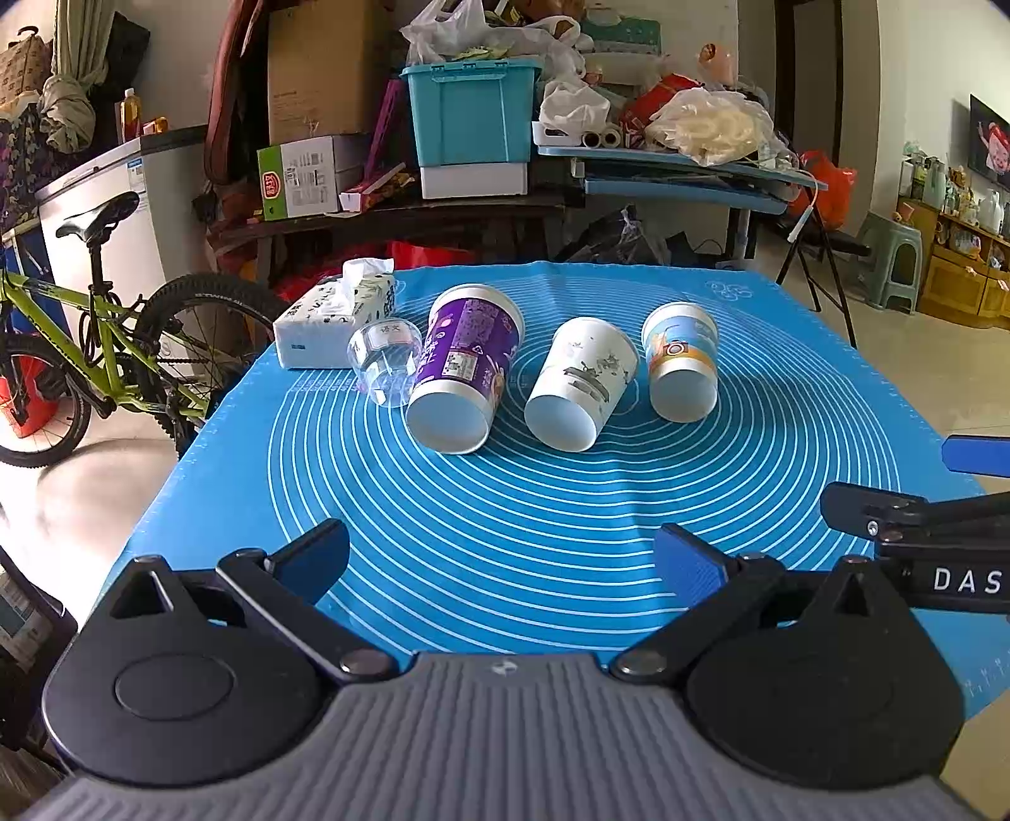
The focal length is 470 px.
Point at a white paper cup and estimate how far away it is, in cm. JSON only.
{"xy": [579, 383], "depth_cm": 28.5}
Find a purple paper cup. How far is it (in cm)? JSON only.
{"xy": [466, 374], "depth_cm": 28.9}
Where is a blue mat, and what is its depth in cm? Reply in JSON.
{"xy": [537, 525], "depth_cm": 25.7}
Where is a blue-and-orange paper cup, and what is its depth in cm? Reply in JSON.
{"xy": [682, 359], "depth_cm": 31.1}
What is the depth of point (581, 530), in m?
0.253
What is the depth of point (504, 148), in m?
0.980
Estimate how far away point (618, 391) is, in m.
0.303
